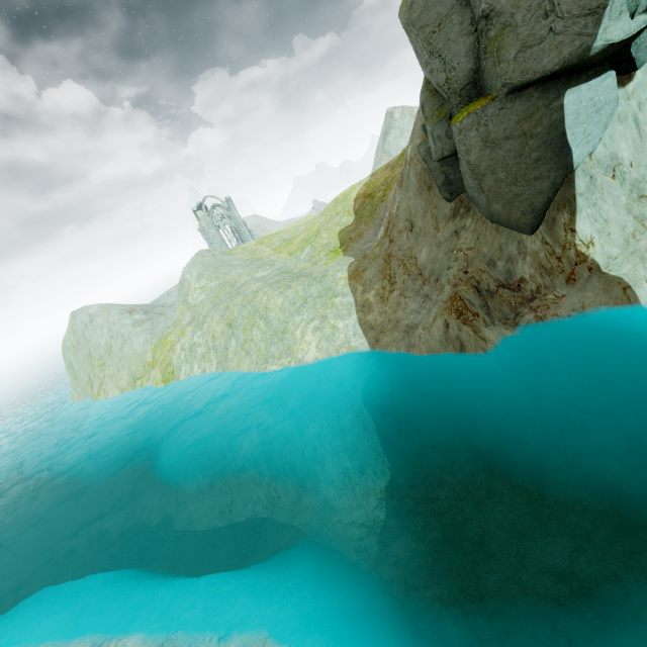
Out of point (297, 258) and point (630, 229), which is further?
point (297, 258)

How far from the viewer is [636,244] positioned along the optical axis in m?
11.5

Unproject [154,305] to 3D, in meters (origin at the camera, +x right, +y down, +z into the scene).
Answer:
(-20.02, -2.09, 38.25)

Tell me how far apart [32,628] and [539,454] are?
19.4 metres

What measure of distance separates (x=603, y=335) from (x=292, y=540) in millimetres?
15238

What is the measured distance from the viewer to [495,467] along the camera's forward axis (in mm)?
13125

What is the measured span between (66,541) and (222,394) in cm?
1777

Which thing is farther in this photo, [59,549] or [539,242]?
[59,549]

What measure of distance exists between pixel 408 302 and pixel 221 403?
14726mm

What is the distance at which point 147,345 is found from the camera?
3148 cm

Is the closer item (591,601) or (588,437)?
(591,601)

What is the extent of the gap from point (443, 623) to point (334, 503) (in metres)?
6.54

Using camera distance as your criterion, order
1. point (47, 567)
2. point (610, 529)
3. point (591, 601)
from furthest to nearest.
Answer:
point (47, 567) > point (610, 529) > point (591, 601)

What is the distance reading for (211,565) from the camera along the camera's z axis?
1733cm

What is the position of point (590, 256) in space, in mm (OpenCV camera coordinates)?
(10287, -2586, 12445)

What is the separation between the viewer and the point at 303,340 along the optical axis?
2014cm

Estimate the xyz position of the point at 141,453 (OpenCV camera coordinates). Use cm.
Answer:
(-1534, 1092, 2719)

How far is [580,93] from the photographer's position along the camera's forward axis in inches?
440

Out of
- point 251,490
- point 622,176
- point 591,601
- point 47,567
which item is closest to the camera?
point 591,601

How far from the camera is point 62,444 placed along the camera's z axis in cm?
3416

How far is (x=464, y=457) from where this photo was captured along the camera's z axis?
1385 centimetres

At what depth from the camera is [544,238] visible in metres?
13.0

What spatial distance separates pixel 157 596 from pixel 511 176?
758 inches
